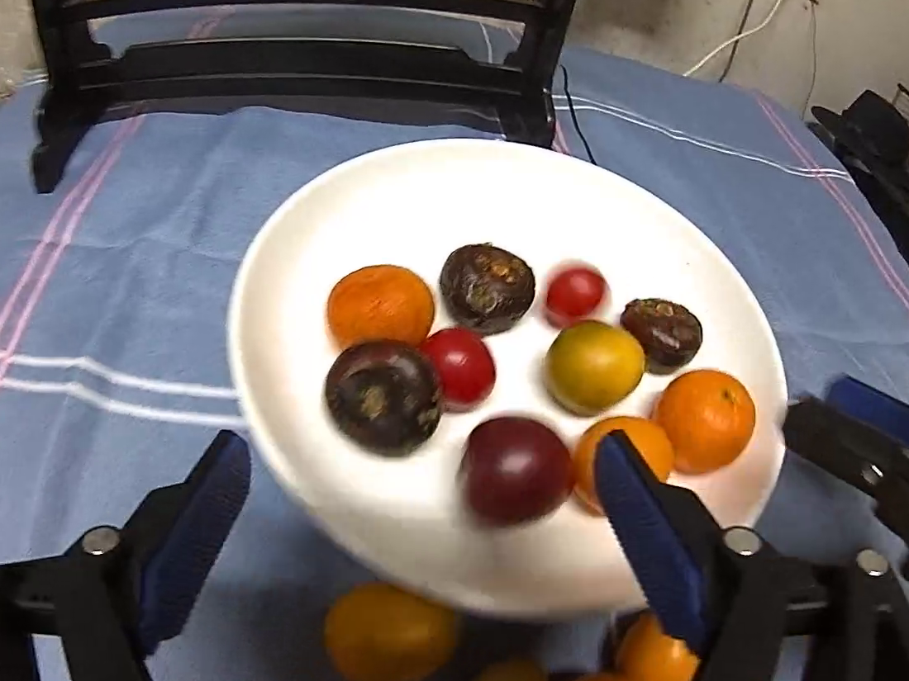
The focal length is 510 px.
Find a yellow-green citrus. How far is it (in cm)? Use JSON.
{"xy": [596, 367], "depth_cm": 18.8}
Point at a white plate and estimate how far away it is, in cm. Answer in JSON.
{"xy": [396, 192], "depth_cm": 27.2}
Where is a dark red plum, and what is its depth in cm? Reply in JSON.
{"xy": [516, 469], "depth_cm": 15.2}
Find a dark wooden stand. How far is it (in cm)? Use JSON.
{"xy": [297, 68], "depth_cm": 31.1}
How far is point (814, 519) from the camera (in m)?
0.185
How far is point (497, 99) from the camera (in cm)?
33.7
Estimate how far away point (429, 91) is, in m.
0.330
